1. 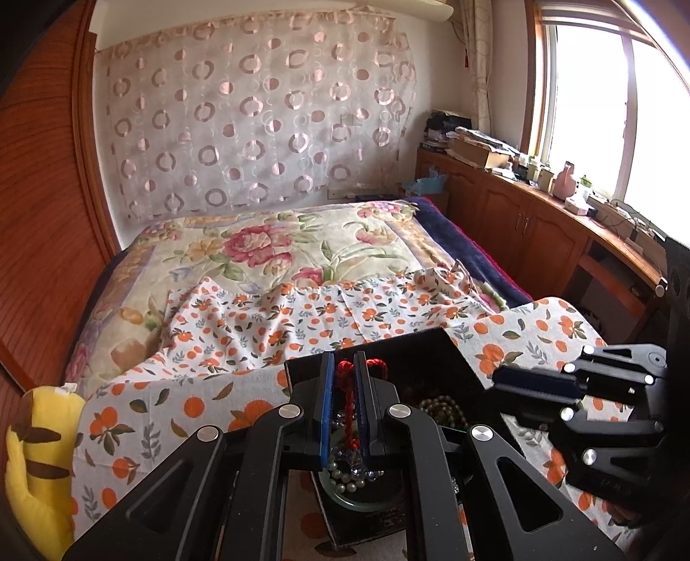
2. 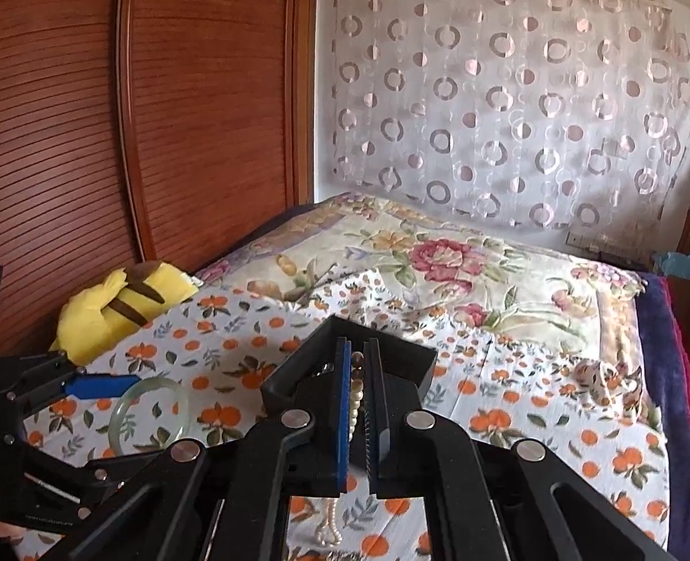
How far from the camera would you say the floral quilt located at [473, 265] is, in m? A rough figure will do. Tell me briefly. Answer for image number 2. Close to 1.1 metres.
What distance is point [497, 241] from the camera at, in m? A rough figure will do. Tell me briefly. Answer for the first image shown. The camera is 1.4 metres from point [497, 241].
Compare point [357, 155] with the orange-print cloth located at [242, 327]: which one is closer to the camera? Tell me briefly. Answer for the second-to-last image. Closer: the orange-print cloth located at [242, 327]
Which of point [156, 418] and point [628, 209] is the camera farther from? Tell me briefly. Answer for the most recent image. That would be point [628, 209].
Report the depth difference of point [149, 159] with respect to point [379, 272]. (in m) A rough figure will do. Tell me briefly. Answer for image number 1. About 0.5 metres.
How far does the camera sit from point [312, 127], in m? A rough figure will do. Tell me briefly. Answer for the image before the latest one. The camera is 1.6 metres from point [312, 127].
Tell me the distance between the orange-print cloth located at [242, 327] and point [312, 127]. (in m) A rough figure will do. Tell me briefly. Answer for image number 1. Roughly 1.6 metres.
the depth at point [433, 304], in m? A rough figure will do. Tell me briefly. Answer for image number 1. Point [433, 304] sits about 0.7 metres away.
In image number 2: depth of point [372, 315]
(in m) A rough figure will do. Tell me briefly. Close to 0.9 metres.
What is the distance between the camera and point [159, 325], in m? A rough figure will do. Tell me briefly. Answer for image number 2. Its depth is about 0.5 metres.
